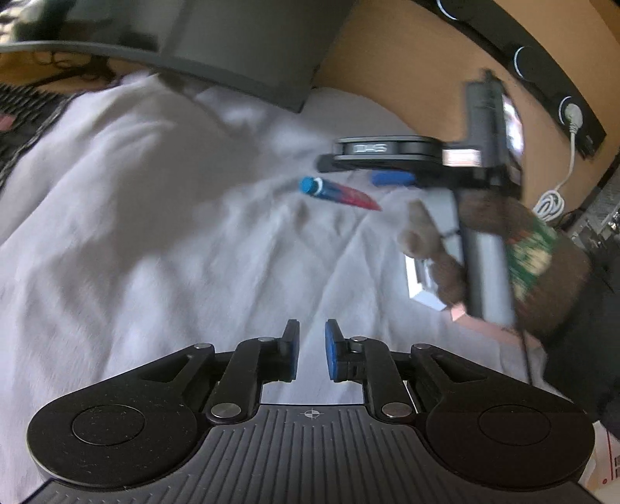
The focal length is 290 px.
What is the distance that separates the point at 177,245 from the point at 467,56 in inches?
18.44

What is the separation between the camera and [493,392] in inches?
2.40

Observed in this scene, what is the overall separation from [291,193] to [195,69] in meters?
0.186

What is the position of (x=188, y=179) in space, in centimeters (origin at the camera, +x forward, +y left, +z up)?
(23.8, 10.9, 7.1)

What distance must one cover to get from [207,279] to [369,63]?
0.378m

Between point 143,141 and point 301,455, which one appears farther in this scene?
point 143,141

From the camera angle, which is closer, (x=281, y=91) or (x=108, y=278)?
(x=108, y=278)

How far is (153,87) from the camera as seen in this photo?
23.3 centimetres

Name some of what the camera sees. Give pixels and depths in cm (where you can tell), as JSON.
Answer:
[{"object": "white battery charger", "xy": [420, 279], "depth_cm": 29.7}, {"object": "white cable", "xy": [554, 193]}, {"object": "tube", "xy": [337, 191], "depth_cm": 33.5}]

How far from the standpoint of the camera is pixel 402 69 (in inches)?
13.85

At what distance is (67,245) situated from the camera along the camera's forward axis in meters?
0.144

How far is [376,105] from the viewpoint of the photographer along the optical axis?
365mm

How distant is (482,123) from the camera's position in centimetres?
15.3

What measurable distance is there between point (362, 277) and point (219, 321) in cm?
14.7

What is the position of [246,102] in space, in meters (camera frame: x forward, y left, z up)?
(0.321, 0.081, 0.196)

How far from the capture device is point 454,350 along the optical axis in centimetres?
26.3

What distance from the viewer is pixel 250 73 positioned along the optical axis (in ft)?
0.849
